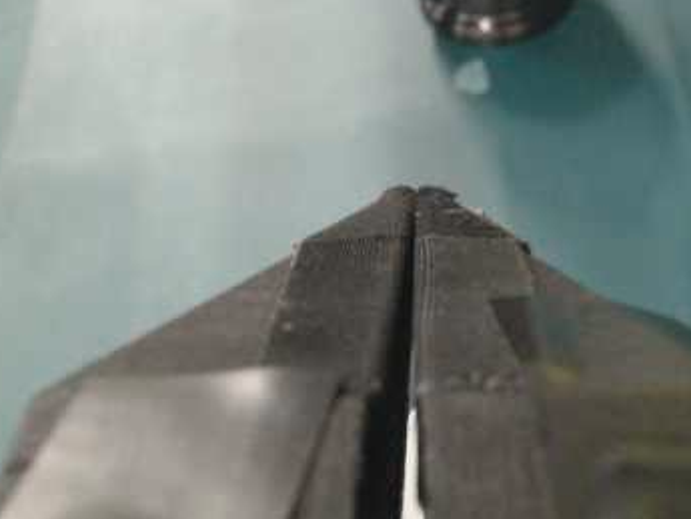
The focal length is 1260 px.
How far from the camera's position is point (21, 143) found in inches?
20.46

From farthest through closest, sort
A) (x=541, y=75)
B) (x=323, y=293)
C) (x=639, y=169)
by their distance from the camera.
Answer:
(x=541, y=75)
(x=639, y=169)
(x=323, y=293)

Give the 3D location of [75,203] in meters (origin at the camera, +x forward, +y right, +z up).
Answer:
(0.490, -0.103, 0.022)

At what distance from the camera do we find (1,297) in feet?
1.533

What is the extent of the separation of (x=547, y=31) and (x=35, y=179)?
8.30 inches

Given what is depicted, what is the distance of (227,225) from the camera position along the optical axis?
466mm

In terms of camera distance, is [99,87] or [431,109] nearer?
[431,109]

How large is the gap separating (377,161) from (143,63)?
127 mm

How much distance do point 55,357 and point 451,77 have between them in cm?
18.2

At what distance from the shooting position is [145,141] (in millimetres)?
505

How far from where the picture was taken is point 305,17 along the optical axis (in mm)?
535

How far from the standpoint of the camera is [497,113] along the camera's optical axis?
473 millimetres

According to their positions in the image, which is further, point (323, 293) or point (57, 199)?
point (57, 199)

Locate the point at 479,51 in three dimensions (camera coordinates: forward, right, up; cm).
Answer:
(49.8, 5.3, 8.3)

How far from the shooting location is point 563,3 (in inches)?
19.71

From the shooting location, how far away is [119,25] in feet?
1.831

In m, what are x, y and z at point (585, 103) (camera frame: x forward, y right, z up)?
(0.467, 0.090, 0.059)

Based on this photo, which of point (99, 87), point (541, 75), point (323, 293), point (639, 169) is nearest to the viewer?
point (323, 293)

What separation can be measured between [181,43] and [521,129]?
160 mm

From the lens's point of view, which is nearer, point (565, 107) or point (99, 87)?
point (565, 107)

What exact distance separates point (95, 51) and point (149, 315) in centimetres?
15.5

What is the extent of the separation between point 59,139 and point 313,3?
0.120 meters

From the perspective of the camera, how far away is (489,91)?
48.3 cm
